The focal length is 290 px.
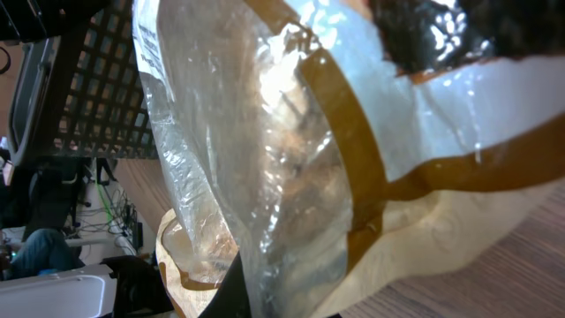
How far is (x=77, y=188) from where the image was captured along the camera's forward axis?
3.25 m

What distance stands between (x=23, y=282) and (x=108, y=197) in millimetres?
3165

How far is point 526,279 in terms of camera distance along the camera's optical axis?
253 millimetres

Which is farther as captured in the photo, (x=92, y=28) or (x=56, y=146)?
(x=56, y=146)

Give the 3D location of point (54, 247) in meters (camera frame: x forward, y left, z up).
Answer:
(1.855, 1.477, -0.589)

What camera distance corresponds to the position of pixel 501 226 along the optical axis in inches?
10.52

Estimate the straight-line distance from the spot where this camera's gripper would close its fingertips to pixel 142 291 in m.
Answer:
0.45

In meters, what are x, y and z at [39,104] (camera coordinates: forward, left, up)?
(0.441, 0.374, 0.083)

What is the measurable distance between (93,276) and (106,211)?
10.215ft

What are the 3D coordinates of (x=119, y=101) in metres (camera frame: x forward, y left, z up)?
(0.521, 0.293, 0.104)

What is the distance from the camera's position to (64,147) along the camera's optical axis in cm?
49.6

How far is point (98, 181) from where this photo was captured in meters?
3.25

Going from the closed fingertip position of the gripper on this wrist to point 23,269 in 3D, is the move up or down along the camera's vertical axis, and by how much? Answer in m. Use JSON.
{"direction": "down", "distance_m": 0.657}

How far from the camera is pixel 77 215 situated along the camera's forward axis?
3282mm

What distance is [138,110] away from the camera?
21.60 inches

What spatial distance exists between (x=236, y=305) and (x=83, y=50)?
0.53 meters

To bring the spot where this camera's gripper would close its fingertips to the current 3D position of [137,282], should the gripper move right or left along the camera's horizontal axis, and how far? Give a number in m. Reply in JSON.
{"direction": "left", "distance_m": 0.222}

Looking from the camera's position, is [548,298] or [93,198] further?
[93,198]

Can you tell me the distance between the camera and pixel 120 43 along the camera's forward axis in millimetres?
482

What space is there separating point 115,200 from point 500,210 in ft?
10.97

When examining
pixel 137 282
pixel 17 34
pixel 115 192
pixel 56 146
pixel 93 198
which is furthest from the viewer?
pixel 93 198

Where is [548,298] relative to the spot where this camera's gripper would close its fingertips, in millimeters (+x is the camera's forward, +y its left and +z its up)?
(148, -229, -85)

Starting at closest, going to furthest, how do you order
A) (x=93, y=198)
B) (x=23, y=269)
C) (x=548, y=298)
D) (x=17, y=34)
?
(x=548, y=298)
(x=17, y=34)
(x=23, y=269)
(x=93, y=198)

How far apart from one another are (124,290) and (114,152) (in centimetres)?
26.1

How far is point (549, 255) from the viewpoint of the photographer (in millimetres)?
246

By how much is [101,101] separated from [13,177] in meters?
3.93

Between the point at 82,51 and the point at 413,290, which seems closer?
the point at 413,290
